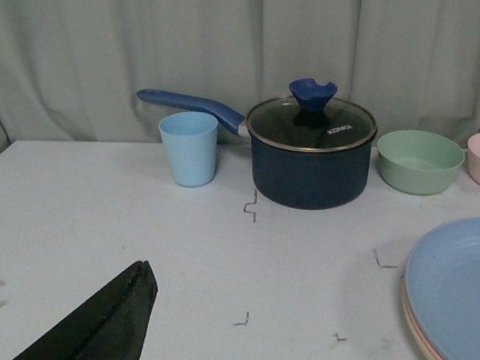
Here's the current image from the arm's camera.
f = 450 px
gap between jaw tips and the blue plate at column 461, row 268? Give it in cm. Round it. 40 cm.
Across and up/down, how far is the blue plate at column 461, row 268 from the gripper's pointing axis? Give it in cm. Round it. 17 cm right; 24 cm down.
